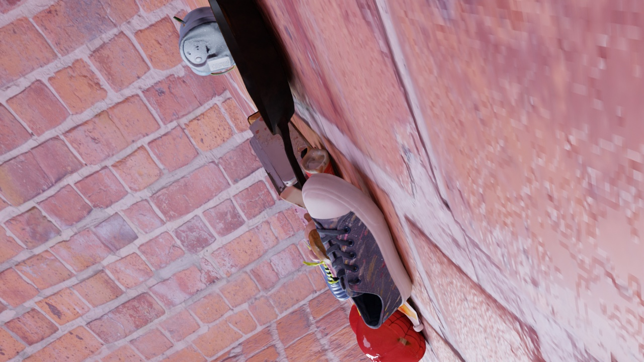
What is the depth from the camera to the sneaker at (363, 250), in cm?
57.6
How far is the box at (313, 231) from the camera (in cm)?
100.0
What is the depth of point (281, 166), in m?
0.831
